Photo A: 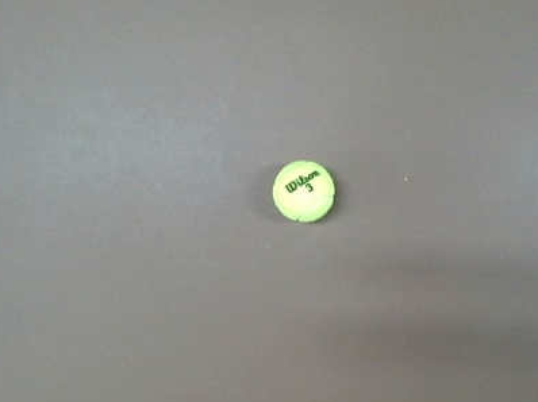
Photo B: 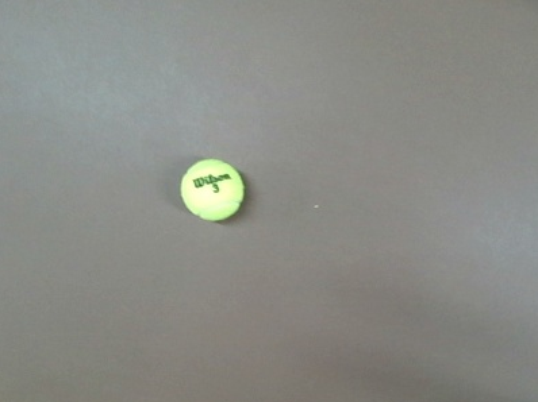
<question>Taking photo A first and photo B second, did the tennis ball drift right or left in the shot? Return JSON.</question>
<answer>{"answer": "left"}</answer>
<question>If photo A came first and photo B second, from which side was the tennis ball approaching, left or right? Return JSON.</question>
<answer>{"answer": "right"}</answer>
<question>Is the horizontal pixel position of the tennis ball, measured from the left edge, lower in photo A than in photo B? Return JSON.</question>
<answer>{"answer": "no"}</answer>
